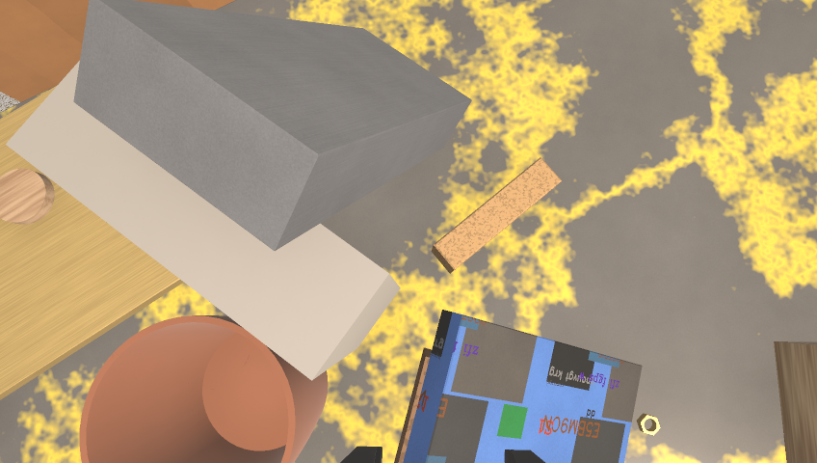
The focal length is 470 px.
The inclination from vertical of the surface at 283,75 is 35°.
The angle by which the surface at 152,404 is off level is 87°.
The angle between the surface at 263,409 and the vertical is 90°.
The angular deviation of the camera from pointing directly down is 9°.
